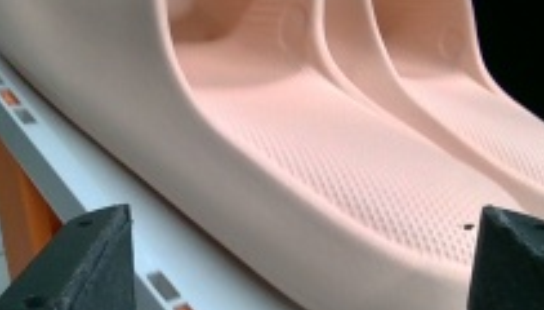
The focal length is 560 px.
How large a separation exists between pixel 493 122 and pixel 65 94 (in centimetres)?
16.5

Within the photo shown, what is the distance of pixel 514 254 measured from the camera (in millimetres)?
85

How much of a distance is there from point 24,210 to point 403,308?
12.5 cm

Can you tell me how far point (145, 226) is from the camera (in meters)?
0.153

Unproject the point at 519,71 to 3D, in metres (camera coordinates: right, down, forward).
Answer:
(0.524, -0.175, 1.220)

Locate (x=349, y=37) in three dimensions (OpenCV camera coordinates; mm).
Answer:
(32, -48, 236)

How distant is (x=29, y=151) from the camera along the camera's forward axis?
0.170 metres

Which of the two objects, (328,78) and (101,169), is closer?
(101,169)

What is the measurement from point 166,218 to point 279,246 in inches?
1.56

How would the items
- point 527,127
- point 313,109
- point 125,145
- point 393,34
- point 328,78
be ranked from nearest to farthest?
point 125,145 < point 313,109 < point 328,78 < point 527,127 < point 393,34

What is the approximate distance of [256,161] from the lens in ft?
0.472

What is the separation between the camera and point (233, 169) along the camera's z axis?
14.5 cm

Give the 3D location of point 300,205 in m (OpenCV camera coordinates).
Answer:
(0.007, 0.013, 0.137)

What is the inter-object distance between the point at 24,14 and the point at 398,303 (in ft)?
0.509

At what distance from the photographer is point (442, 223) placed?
13.7cm

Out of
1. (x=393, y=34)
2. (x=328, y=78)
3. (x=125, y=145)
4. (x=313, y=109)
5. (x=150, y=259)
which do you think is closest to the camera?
(x=150, y=259)

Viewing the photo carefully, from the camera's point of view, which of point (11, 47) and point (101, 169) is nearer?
point (101, 169)

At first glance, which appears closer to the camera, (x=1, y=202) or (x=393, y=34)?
(x=1, y=202)

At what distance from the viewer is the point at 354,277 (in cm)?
13.1

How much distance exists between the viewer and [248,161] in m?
0.144

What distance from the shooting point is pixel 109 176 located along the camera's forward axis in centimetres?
16.8

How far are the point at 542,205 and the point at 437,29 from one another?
13.4cm

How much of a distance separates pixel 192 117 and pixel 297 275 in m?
0.051
